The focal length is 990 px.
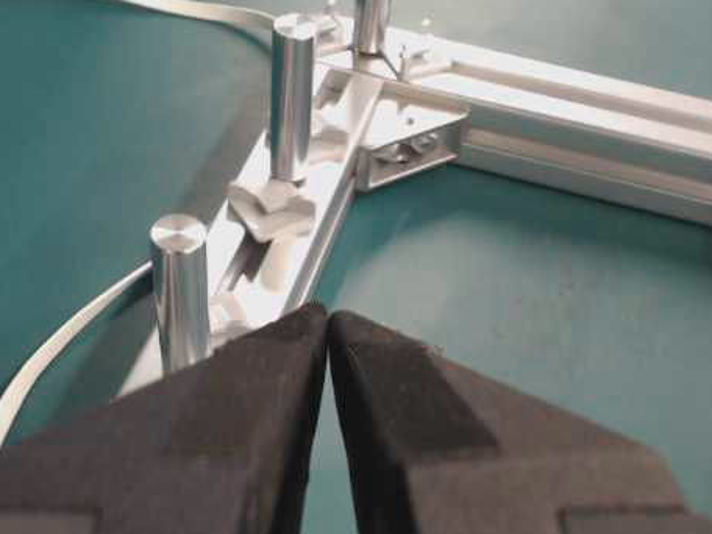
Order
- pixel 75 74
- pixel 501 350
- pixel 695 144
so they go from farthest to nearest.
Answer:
pixel 75 74
pixel 695 144
pixel 501 350

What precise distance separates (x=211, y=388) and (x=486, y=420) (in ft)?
0.109

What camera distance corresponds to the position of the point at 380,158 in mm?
331

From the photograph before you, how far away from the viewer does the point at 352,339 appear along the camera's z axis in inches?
5.50

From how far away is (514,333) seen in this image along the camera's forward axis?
11.79 inches

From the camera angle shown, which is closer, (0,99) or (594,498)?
(594,498)

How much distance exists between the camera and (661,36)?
422 millimetres

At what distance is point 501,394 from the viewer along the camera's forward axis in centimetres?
11.4

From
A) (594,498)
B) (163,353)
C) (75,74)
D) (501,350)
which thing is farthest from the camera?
(75,74)

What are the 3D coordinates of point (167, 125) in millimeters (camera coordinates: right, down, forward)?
(-67, -50, 350)

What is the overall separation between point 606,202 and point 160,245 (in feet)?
0.617

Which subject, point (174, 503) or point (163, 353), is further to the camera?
point (163, 353)

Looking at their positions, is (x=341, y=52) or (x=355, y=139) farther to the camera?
(x=341, y=52)

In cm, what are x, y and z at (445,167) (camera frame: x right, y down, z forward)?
(3.1, -3.4, 34.8)

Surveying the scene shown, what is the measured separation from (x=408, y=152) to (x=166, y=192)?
0.268 ft

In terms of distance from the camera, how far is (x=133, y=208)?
0.320 metres

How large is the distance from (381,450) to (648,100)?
0.878ft

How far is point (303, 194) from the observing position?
29.3 centimetres

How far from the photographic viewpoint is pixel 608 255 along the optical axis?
1.068 ft

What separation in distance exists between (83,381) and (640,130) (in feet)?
0.638

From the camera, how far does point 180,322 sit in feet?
0.710

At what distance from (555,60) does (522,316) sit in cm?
14.1

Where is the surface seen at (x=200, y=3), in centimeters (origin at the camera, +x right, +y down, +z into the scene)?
(-6.3, -10.7, 40.3)
